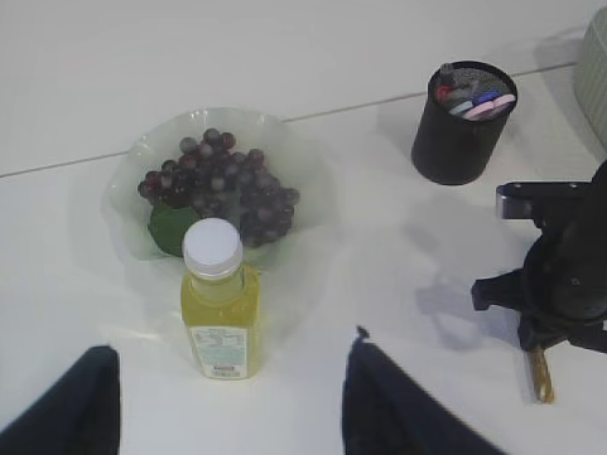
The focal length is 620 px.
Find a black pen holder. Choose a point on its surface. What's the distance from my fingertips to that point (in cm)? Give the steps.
Where the fingertips would meet: pixel (231, 387), depth ≈ 12.0 cm
Black pen holder: pixel (463, 124), depth ≈ 58.8 cm
Ahead = object depth - fingertip depth = 58.8 - 12.0 = 46.8 cm
Right of the fingertips ≈ 22.7 cm
Down from the fingertips ≈ -12.6 cm
Straight-line distance = √(ahead² + right² + down²) = √(46.8² + 22.7² + (-12.6)²) = 53.5 cm
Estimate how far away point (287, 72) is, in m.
0.780
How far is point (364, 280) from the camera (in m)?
0.618
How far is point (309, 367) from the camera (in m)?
0.575
